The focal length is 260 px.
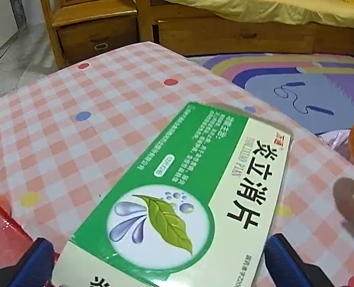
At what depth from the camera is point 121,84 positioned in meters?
0.28

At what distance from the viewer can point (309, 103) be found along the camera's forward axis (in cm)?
100.8

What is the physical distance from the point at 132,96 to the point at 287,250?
8.34 inches

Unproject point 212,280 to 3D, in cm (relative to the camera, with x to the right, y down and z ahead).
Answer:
(1.5, 5.5, 9.6)

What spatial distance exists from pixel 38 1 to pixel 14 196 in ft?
8.62

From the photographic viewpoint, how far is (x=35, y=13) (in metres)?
2.08

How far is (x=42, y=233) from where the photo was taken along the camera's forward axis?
0.483 ft

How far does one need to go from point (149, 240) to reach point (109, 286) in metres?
0.03

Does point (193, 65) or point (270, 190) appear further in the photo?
point (193, 65)

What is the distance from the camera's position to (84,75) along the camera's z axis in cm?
30.4

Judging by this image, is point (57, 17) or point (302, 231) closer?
point (302, 231)

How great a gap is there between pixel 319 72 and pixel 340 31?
43.0cm

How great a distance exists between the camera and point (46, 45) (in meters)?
1.61

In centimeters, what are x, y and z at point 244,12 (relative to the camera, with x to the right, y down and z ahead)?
(33.6, -65.0, 115.3)

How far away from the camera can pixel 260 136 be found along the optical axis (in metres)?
0.17

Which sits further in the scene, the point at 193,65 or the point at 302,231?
the point at 193,65

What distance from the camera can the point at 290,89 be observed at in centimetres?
108.3
